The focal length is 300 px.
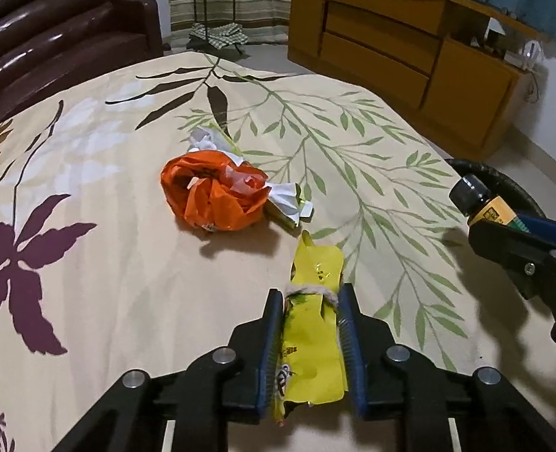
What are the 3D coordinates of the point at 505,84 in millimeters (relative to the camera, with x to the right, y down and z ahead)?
(813, -524, 777)

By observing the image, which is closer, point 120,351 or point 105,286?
point 120,351

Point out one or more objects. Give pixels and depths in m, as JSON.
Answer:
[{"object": "bed", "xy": [109, 188], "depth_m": 0.184}, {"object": "orange plastic bag", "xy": [215, 193], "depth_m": 0.141}, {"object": "yellow wrapper", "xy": [313, 335], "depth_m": 0.106}]

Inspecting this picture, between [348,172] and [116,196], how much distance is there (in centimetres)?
15.5

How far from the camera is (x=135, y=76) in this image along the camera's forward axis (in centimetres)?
33.7

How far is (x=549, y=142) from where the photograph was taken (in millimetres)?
1074

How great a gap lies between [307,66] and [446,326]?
1.841 m

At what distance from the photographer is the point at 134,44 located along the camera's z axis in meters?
1.324

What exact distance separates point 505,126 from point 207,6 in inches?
75.73

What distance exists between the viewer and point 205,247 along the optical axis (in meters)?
0.157

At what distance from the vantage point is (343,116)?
23.5 cm

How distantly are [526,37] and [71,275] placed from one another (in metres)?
1.813

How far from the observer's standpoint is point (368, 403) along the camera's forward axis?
0.063 meters

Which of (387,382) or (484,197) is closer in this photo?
(387,382)

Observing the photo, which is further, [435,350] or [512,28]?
[512,28]

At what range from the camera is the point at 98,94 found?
0.313m

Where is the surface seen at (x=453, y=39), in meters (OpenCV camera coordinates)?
(0.679, -0.752, 0.878)

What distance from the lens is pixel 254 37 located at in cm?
188.5
